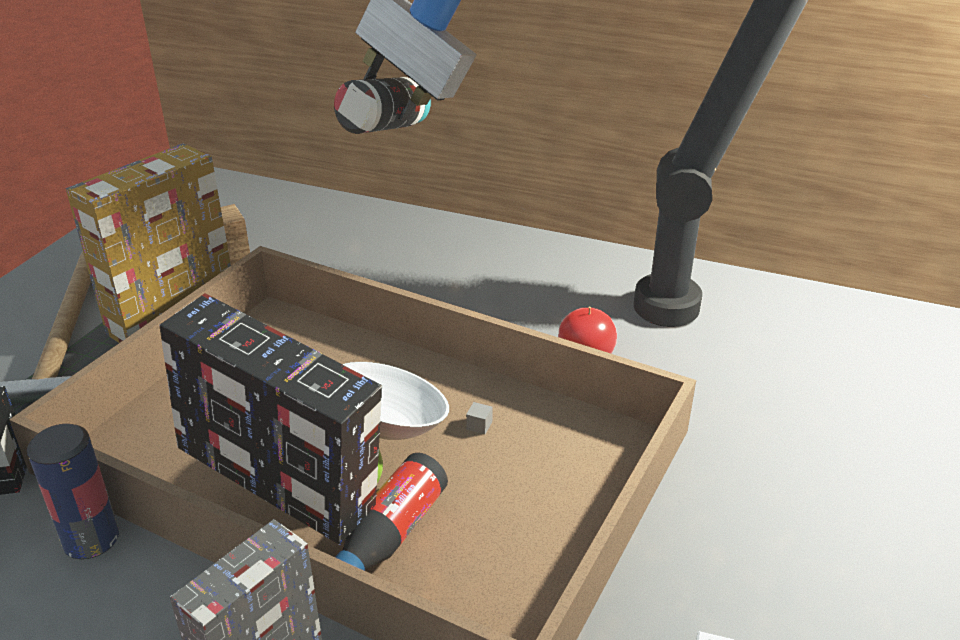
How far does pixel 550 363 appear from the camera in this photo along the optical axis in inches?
43.12

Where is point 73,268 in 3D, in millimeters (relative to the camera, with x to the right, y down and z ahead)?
(-582, -74, 1345)

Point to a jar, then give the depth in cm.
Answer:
(376,104), 109.7 cm

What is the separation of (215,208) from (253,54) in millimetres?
377

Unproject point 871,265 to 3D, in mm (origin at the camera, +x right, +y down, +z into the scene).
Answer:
(534, -74, 1280)

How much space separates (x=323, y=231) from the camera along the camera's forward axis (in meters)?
1.43

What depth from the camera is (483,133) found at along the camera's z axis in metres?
1.39

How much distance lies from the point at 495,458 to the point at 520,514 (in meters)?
0.09

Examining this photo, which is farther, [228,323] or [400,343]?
[400,343]

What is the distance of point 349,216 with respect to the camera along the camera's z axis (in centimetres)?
147.4

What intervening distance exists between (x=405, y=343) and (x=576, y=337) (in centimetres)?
22.2

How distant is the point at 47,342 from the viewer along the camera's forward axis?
1.16 meters

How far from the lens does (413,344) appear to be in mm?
1191

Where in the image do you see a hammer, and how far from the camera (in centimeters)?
[54,342], 115.5 centimeters

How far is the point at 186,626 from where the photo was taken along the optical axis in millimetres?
679

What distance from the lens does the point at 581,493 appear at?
3.212 feet

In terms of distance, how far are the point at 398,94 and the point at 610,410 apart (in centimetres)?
45.6

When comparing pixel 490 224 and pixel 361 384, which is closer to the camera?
pixel 361 384

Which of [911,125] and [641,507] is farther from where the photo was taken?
[911,125]
